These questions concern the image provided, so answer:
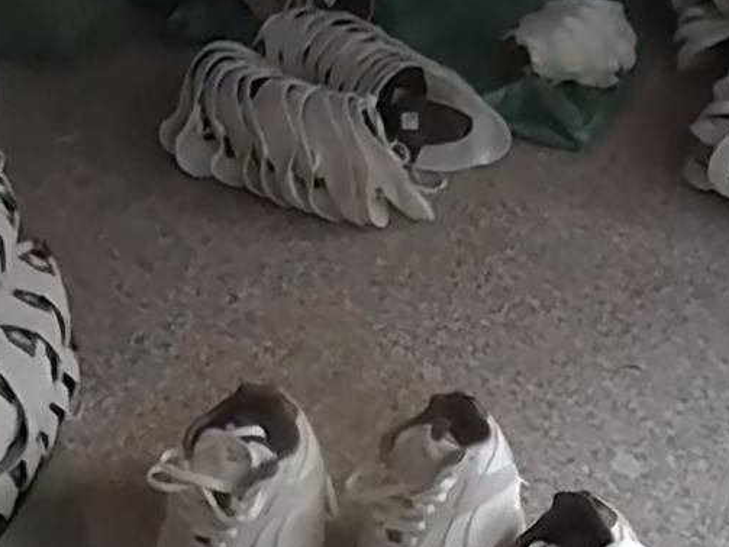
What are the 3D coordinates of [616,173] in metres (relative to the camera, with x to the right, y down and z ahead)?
(0.415, -0.164, 1.438)

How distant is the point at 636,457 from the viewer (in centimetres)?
100.6

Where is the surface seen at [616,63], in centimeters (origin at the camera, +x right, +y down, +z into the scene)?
(46.2, -38.5, 160.6)

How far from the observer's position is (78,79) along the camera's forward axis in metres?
1.60

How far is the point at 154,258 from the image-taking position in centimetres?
124.7

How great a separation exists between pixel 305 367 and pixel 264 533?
12.68 inches

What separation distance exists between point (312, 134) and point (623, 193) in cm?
50.8

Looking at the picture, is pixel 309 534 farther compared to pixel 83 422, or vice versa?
pixel 83 422

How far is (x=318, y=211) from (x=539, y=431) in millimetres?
486

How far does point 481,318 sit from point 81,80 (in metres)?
0.89

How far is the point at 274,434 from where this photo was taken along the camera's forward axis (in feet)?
2.65

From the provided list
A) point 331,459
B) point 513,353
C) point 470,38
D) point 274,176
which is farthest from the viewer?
point 470,38

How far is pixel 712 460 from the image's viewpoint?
1.01 m

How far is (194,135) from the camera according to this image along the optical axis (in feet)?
4.55

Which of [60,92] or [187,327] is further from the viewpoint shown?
[60,92]

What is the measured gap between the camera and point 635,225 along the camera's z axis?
133.5cm

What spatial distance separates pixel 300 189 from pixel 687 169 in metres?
0.64

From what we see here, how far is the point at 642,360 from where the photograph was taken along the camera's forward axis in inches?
44.02

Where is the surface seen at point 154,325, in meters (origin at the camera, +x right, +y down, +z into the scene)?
(-0.270, 0.067, 1.148)

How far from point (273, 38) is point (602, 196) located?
23.87 inches

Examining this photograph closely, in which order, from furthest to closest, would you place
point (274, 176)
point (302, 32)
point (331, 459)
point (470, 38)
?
point (470, 38), point (302, 32), point (274, 176), point (331, 459)

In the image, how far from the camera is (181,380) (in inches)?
42.43

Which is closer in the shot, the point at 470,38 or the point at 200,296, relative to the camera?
the point at 200,296
